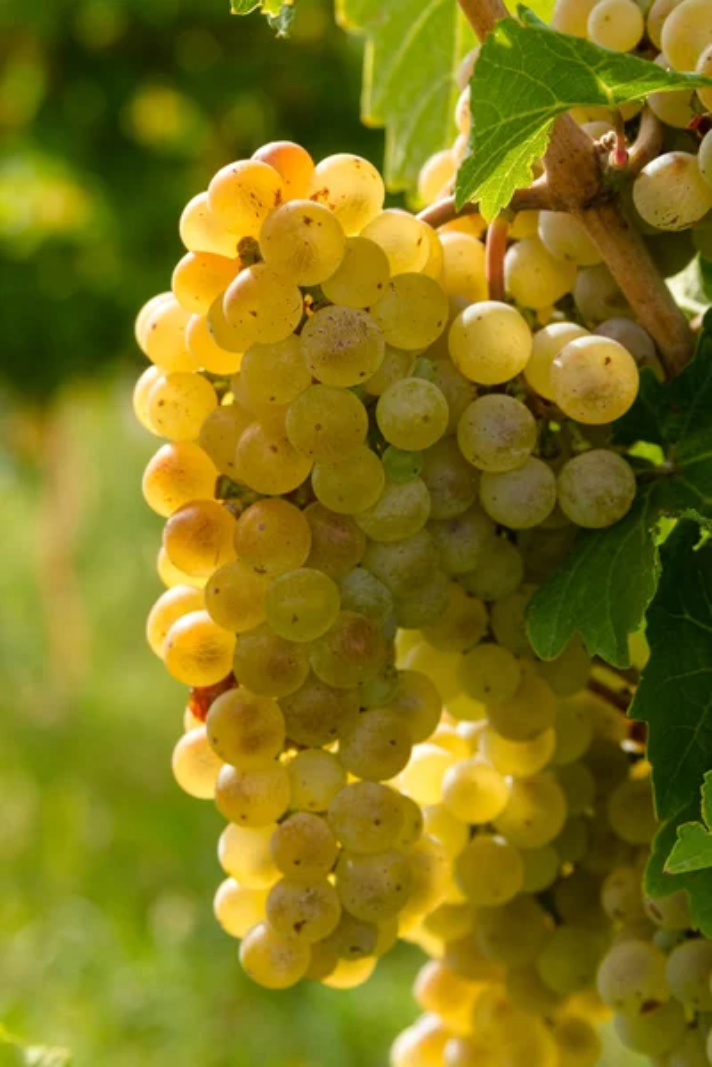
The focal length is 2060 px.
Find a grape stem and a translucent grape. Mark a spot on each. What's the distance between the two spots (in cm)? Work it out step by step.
Grape stem: pixel (495, 256), depth ≈ 35.9 cm
Translucent grape: pixel (595, 379), depth ≈ 33.8 cm
Offset in the image plane ≈ 2.7 cm
Depth offset = 35.9 − 33.8 = 2.1 cm
Total distance = √(offset in the image plane² + depth offset²) = √(2.7² + 2.1²) = 3.4 cm
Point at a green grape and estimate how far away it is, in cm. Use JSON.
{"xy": [303, 242], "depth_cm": 33.1}
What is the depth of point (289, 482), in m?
0.341
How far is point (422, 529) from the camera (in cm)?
35.2
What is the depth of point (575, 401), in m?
0.341
